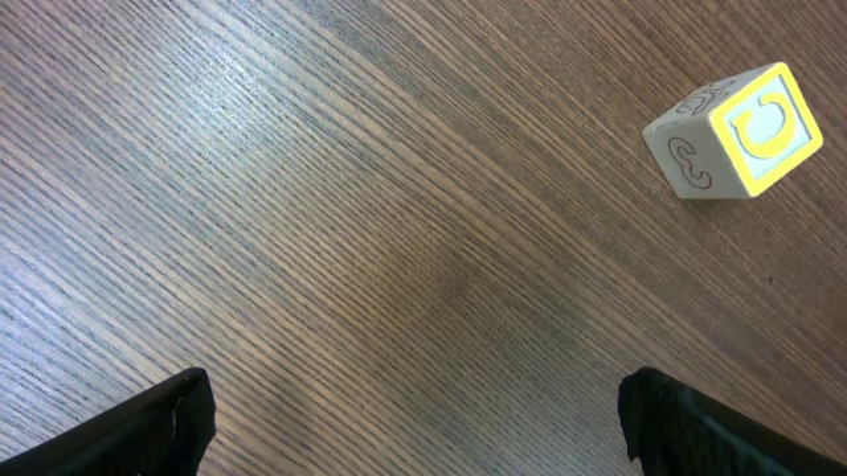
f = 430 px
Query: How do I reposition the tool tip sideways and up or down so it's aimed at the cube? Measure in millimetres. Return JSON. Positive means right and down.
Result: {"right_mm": 92, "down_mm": -45}
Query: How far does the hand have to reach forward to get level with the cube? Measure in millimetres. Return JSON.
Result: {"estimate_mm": 55}
